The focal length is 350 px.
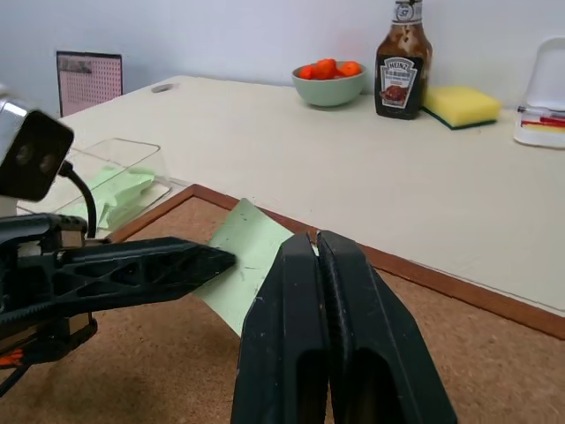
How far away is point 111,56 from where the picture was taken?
36.51 inches

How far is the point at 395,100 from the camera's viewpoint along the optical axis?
52.6 cm

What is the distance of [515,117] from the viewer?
1.640ft

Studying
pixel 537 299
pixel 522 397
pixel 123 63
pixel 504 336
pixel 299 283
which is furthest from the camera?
pixel 123 63

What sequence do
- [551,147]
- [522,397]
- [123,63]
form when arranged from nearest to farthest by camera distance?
[522,397]
[551,147]
[123,63]

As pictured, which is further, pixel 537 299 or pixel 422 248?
pixel 422 248

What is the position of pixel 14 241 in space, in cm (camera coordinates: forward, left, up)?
(12.9, 9.9, -1.1)

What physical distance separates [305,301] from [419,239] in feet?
0.87

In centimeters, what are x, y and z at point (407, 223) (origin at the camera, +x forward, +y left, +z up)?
(32.3, -12.1, -1.0)

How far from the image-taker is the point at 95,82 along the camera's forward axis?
986mm

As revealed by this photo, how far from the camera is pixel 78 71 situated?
1013 millimetres

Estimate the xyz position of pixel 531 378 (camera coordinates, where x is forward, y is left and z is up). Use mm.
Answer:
(188, -140, -91)

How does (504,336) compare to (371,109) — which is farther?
(371,109)

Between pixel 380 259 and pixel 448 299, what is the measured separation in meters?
0.06

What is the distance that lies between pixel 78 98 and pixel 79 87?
0.109 feet

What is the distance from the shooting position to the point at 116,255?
0.13 metres

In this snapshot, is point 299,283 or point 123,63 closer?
point 299,283

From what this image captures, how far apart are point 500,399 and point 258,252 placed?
15.3cm

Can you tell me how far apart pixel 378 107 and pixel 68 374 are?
1.706 ft

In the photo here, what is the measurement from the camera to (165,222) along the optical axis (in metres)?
0.35

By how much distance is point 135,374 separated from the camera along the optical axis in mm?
213

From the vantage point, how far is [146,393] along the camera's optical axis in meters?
0.20

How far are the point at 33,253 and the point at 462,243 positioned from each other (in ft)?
0.98
